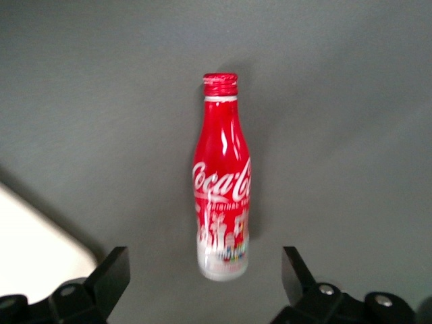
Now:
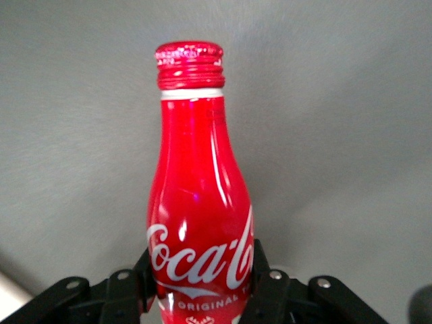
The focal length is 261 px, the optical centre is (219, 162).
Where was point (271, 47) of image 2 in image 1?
[259, 48]
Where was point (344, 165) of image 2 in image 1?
[311, 134]
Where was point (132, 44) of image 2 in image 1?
[157, 45]
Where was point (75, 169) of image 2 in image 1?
[113, 139]
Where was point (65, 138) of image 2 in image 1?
[106, 115]
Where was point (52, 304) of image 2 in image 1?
on the gripper
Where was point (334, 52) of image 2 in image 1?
[304, 51]
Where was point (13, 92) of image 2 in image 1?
[66, 81]
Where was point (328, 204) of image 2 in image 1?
[300, 163]
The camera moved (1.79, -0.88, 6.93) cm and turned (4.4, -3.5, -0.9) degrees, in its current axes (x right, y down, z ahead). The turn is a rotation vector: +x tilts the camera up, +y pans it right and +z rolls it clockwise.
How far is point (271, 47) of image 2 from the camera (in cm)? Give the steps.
Match in image 1: (259, 48)
Lens distortion: small
With the camera's turn undone = (259, 48) rotated by (-4.4, 3.5, 0.9) degrees = (276, 71)
Parallax in y = 71 - 47 = 24 px
Pixels from centre = 71 - 162 = -91 px
Depth = (focal length * move down - pixels from centre * move ahead) / parallax = (261 * (-0.88) - (-91) * 6.93) / 24 = (-229.68 - (-630.63)) / 24 = 400.95 / 24 = 16.7 cm
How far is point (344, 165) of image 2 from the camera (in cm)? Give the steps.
Match in image 1: (311, 134)
Lens distortion: small
With the camera's turn undone = (311, 134) rotated by (-4.4, 3.5, 0.9) degrees = (329, 155)
Parallax in x = 329 - 344 = -15 px
Pixels from centre = 329 - 219 = 110 px
Depth = (focal length * move right - pixels from centre * move ahead) / parallax = (261 * 1.79 - 110 * 6.93) / (-15) = (467.19 - 762.3) / (-15) = -295.11 / (-15) = 19.7 cm
